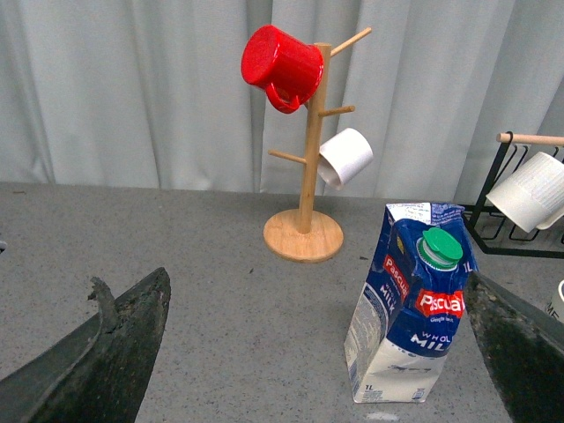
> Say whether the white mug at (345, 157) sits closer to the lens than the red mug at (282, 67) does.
No
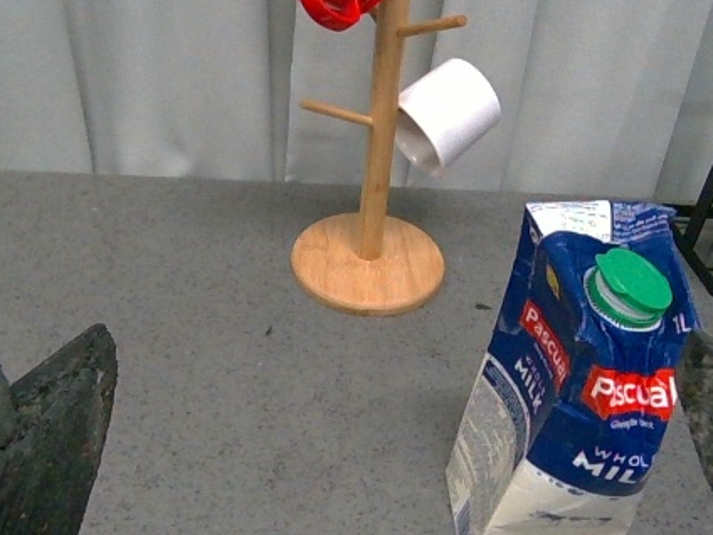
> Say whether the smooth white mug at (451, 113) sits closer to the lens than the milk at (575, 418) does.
No
